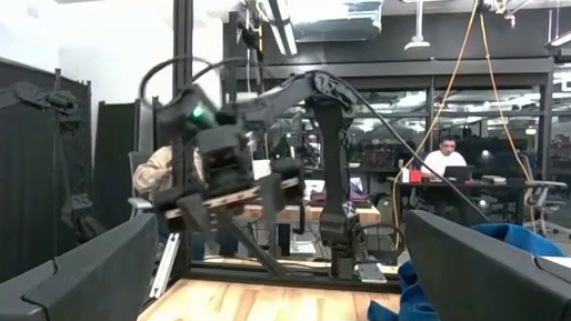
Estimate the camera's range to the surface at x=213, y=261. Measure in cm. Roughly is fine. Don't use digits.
Eighty-six centimetres
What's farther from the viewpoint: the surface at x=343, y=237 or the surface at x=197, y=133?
The surface at x=343, y=237
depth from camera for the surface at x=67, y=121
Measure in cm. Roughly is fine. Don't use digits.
Eighty-six centimetres
